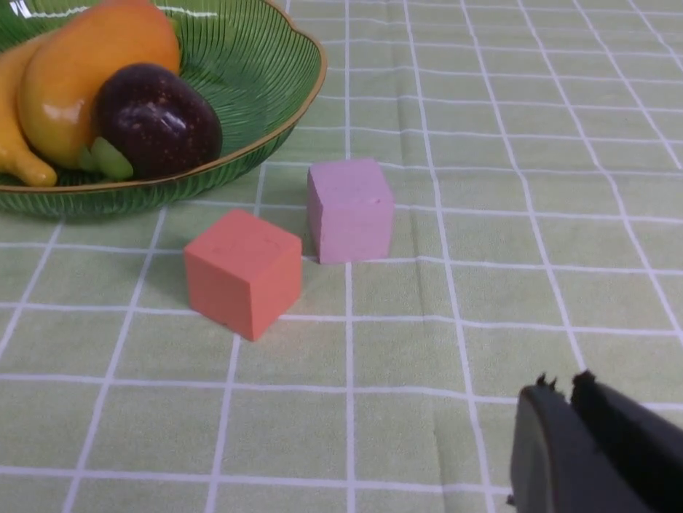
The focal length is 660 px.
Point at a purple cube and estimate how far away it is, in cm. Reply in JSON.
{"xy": [351, 201], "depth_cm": 29.7}
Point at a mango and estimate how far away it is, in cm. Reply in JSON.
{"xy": [121, 35], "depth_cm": 36.0}
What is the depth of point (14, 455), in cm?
24.2
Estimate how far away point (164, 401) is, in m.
0.260
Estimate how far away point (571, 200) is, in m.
0.357
